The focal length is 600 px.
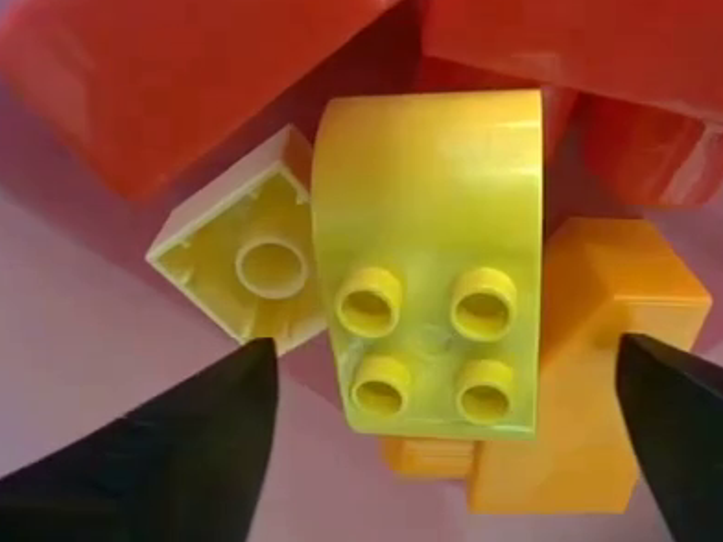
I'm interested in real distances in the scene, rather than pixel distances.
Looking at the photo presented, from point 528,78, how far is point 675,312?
0.053 meters

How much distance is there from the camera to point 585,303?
0.362 feet

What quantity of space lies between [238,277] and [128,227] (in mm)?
36

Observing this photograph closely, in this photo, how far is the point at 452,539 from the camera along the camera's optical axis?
0.197m

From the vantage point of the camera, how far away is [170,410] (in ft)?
0.255

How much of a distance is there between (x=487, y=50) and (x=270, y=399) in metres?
0.064

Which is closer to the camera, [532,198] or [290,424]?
[532,198]

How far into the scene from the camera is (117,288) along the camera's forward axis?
0.467 feet

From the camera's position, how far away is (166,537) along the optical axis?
0.219ft

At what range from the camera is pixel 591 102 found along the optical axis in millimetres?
100

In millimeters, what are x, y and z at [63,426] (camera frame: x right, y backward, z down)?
(-80, -167, 42)

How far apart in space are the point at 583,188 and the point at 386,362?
0.066 metres

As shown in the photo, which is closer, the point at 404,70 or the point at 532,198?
the point at 532,198

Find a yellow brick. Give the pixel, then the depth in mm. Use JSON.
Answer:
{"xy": [434, 281], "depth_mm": 82}

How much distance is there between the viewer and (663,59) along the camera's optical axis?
0.080 metres

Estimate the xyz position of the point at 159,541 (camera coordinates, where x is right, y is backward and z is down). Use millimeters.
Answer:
(-21, -65, 29)

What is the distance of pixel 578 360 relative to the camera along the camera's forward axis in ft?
0.360

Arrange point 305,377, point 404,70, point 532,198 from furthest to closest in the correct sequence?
point 305,377 > point 404,70 > point 532,198
